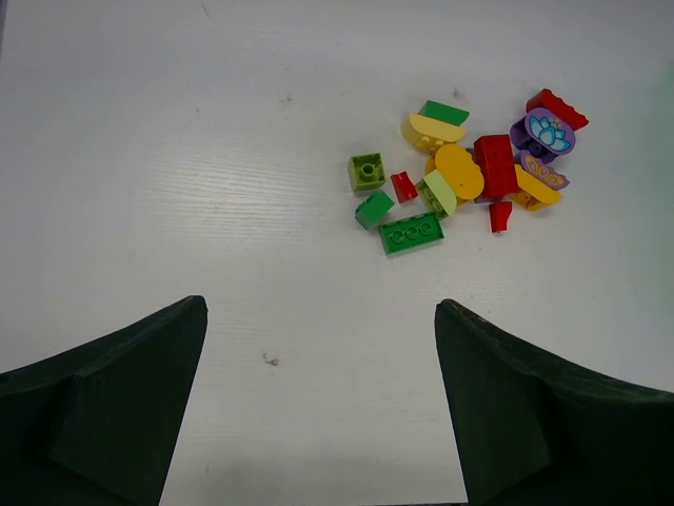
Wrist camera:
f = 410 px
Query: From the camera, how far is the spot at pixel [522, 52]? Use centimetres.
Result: I'd estimate 48.2 cm.
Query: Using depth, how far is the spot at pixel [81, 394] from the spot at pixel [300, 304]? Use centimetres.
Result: Looks like 33.7 cm.
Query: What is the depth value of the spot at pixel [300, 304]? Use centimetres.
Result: Its depth is about 41.3 cm.
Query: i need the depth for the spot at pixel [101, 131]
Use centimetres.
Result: Estimated at 40.7 cm.
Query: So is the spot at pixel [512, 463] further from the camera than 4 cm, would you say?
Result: yes
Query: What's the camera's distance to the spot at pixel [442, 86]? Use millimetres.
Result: 462 mm from the camera.
